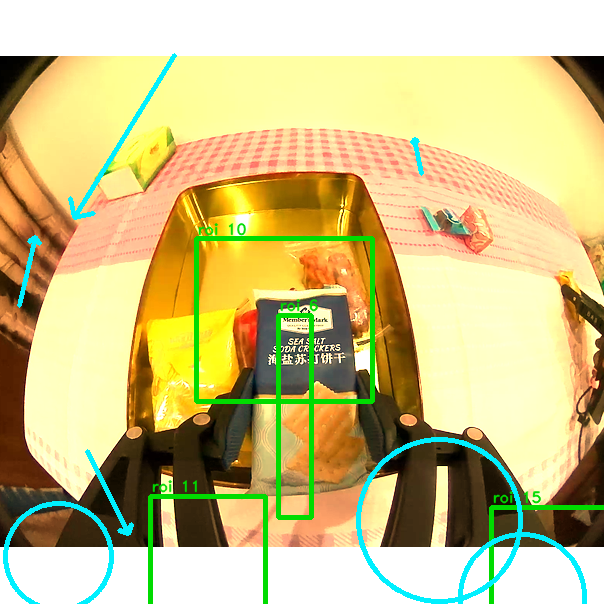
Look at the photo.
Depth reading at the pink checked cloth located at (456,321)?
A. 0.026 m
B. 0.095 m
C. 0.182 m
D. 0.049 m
C

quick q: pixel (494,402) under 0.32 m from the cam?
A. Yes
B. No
A

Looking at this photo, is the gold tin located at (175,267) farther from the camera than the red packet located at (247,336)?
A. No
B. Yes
B

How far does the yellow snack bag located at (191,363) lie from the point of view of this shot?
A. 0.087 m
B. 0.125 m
B

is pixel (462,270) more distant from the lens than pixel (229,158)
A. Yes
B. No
B

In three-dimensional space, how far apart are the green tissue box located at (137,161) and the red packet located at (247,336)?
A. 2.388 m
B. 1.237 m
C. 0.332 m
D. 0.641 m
C

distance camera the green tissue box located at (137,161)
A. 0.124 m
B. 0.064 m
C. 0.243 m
C

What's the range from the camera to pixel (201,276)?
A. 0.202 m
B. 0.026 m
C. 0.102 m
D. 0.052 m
A

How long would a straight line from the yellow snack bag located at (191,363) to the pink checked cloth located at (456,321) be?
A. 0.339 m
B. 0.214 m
B

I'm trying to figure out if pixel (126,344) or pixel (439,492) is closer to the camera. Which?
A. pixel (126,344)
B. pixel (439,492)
B

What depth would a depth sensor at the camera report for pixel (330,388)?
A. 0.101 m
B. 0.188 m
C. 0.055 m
A

